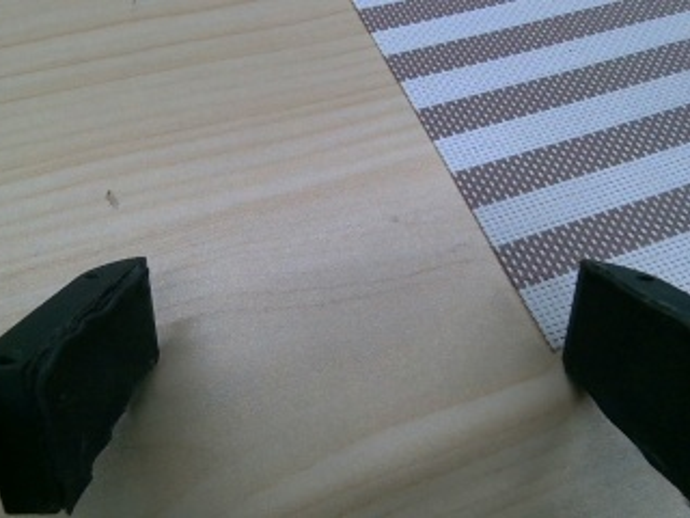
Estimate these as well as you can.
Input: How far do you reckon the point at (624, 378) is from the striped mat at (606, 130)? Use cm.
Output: ~8.4 cm
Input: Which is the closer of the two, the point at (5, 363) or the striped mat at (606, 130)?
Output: the point at (5, 363)
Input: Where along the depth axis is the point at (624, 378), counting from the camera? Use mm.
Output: ~73 mm
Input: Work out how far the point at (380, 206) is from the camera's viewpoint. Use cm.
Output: ~11.6 cm
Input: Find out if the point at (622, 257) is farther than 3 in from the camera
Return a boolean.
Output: true
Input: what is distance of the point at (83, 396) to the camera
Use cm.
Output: ~6.4 cm
